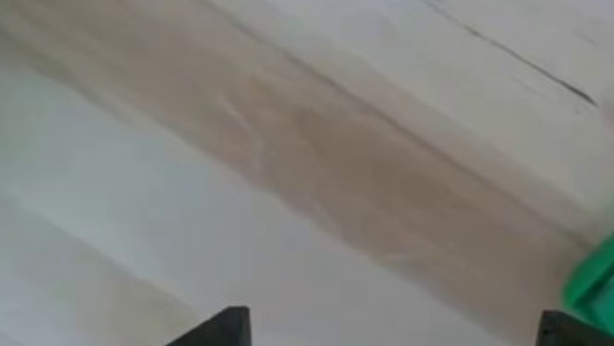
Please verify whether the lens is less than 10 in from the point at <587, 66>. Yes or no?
Yes.
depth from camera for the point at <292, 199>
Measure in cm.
Approx. 16.4 cm.
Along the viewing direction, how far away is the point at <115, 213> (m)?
Approx. 0.174 m.
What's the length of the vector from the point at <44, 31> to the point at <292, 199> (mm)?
Approx. 81 mm.
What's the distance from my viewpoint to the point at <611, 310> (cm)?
Approx. 13.5 cm.
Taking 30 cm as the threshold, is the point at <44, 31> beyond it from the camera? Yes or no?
No.
